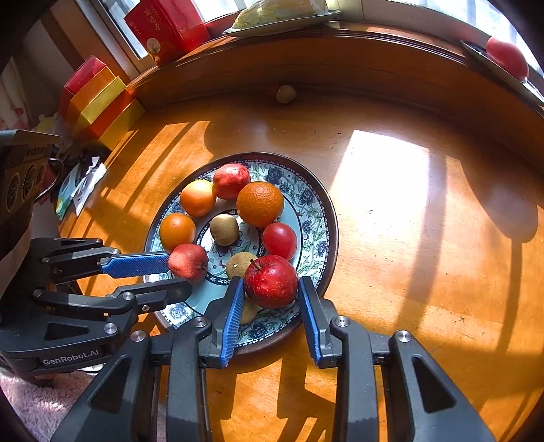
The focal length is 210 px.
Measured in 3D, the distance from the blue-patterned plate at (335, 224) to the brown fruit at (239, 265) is 7.0 cm.
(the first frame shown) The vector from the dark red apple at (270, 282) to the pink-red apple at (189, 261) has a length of 7.0 cm.
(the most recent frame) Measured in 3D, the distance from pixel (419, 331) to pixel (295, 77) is 33.2 cm.
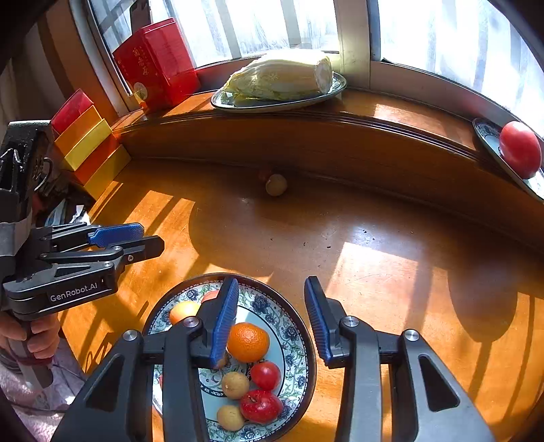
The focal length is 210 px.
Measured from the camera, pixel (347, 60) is 20.1 cm away.
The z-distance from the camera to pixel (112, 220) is 32.1 cm.
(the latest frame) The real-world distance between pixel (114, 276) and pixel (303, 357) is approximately 15.1 cm.
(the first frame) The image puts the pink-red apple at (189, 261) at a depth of 14.5 cm.
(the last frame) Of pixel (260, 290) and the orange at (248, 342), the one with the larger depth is pixel (260, 290).
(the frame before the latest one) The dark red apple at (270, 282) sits 10.8 cm from the camera.
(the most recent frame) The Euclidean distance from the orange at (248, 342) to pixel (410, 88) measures 34.6 cm.
